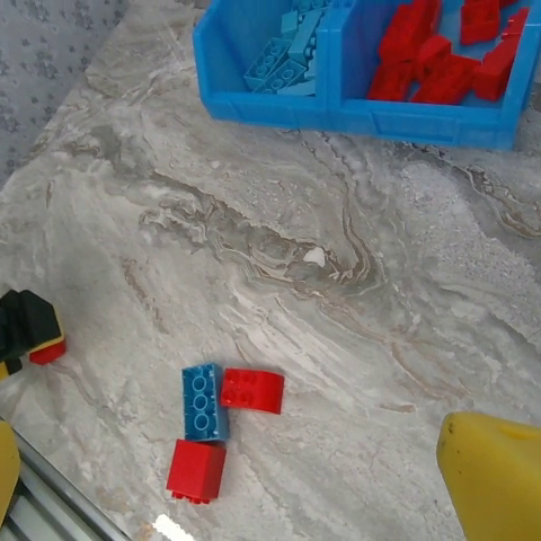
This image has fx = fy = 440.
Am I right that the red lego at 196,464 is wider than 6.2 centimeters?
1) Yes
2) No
2) No

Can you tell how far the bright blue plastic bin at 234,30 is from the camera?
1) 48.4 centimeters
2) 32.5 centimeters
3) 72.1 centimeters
1) 48.4 centimeters

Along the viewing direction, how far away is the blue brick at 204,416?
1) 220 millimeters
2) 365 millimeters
2) 365 millimeters

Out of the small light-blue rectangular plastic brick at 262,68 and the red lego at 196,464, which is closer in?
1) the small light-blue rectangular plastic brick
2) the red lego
2) the red lego

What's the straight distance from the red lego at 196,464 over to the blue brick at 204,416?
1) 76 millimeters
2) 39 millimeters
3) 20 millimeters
2) 39 millimeters

